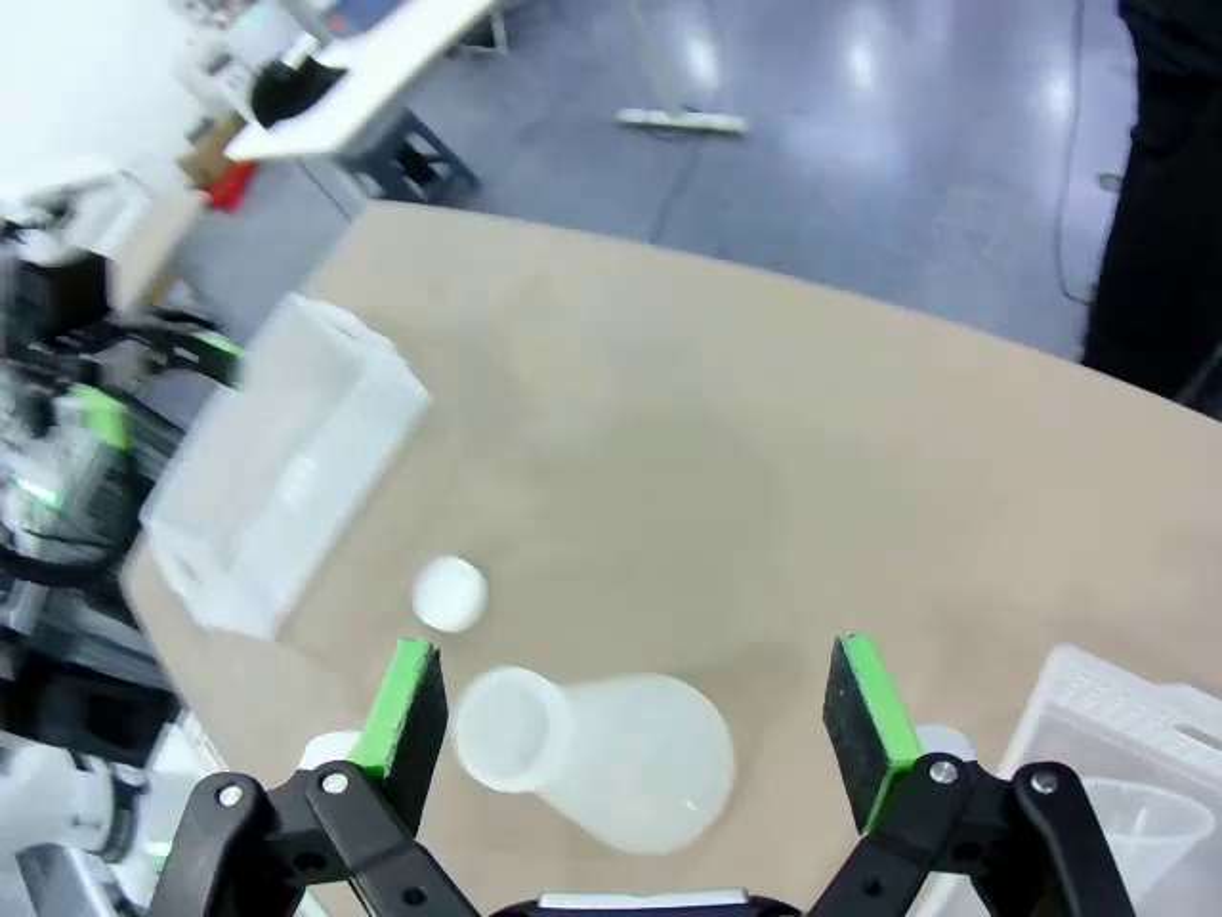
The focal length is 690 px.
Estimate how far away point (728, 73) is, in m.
2.16
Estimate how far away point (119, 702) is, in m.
1.71
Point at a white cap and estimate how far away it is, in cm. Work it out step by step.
Position in the image: (451, 591)
Endpoints: (433, 628), (466, 563)
Size in pixels = sqrt((466 - 433)**2 + (628 - 563)**2) = 73 px
Physical size ~ 5.4 cm
Depth = focal length * physical size / size in pixels = 690 * 5.4 / 73 = 51.0 cm
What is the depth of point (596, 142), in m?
2.24
